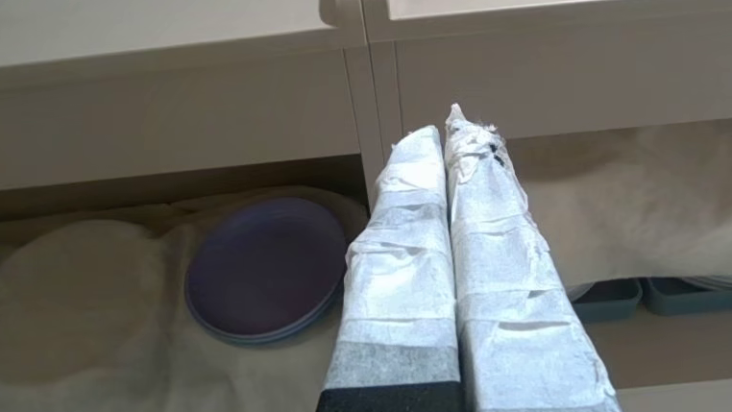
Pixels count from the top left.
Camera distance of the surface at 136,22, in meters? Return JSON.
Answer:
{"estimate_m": 0.377}
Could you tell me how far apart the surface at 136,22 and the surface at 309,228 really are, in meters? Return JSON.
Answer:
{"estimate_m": 0.420}
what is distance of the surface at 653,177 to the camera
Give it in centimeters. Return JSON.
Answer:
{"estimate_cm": 59.5}
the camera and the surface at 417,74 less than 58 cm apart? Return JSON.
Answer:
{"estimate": true}
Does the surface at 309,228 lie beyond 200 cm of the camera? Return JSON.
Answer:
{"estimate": false}
